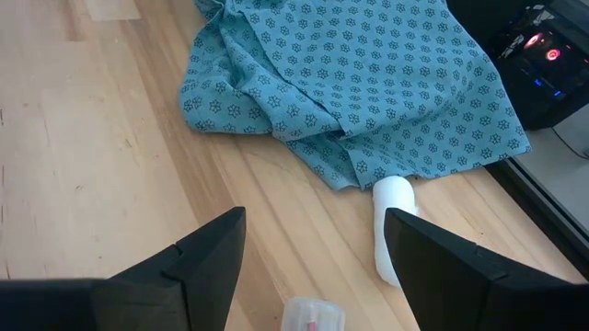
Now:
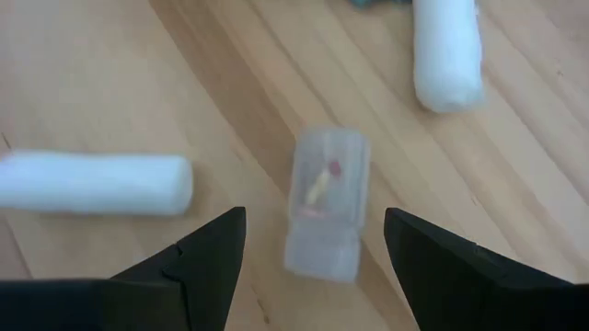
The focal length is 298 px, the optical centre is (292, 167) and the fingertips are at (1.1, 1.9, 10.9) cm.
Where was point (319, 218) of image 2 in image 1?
out of view
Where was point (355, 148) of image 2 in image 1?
[333, 317]
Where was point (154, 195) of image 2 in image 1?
out of view
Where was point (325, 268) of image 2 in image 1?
out of view
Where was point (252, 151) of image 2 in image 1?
[243, 308]
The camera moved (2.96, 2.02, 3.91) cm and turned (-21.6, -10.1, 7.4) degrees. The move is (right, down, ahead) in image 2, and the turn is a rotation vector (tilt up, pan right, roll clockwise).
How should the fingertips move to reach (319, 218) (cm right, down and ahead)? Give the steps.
In image 1: out of view, so can't triangulate
Estimated depth ≈ 13.2 cm
Right of the camera = (x - centre x) × depth / focal length = (319 - 292) × 13.2 / 298 = 1.2 cm
Down from the camera = (y - centre y) × depth / focal length = (218 - 167) × 13.2 / 298 = 2.3 cm
Offset = (right, down, depth) - fingertips = (1.2, 2.3, 13.2) - (1.1, 1.9, 10.9) = (0.1, 0.4, 2.3) cm
If I closed now, would that point be between the fingertips? no
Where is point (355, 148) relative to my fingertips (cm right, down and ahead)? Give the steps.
In image 1: (333, 317)
Lens distortion: small
Corrected for the turn = (333, 317) rotated by (21.6, 10.1, -7.4) degrees = (393, 188)
Shift in y = 188 - 148 = 40 px
Pixels from centre = 188 - 167 = 21 px
Depth = (focal length × move down - pixels from centre × move ahead) / shift = (298 × 2.02 - 21 × 3.91) / 40 = (601.96 - 82.11) / 40 = 519.85 / 40 = 13.0 cm
Right of the camera = (x - centre x) × depth / focal length = (355 - 292) × 13.0 / 298 = 2.7 cm
Down from the camera = (y - centre y) × depth / focal length = (148 - 167) × 13.0 / 298 = -0.8 cm
Offset = (right, down, depth) - fingertips = (2.7, -0.8, 13.0) - (1.1, 1.9, 10.9) = (1.6, -2.7, 2.1) cm
If I closed now, would that point be between the fingertips? no
